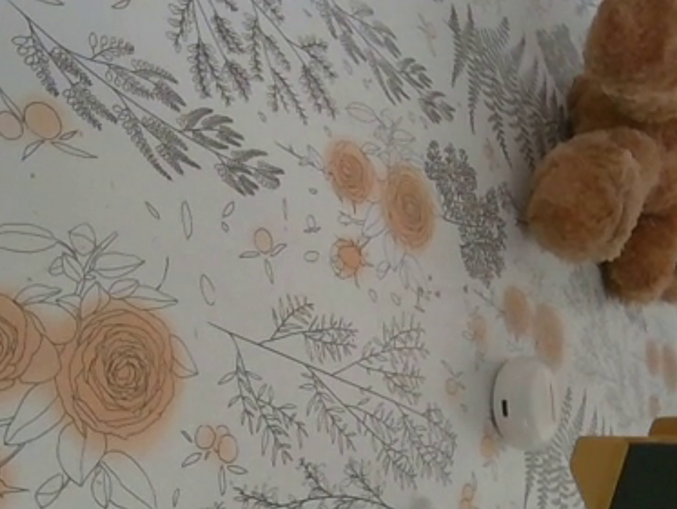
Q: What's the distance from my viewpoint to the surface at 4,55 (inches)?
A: About 8.0in
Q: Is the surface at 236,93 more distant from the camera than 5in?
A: Yes
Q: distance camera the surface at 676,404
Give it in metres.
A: About 0.587m
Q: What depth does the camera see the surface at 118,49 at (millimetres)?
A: About 235mm
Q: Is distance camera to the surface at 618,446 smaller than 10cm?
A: No
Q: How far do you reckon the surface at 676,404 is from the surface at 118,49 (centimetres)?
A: About 52.9cm
